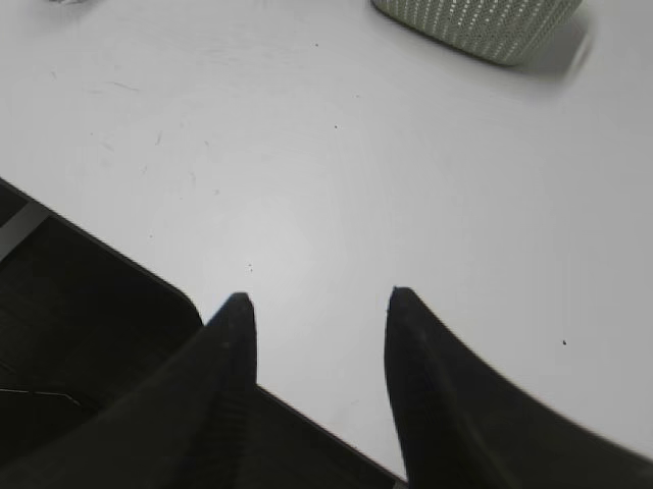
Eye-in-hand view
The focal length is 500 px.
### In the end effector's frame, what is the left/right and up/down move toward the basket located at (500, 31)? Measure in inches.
The gripper should go 6.3 in right and 1.8 in up.

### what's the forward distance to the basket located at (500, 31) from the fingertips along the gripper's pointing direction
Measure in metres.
Close to 0.365 m.

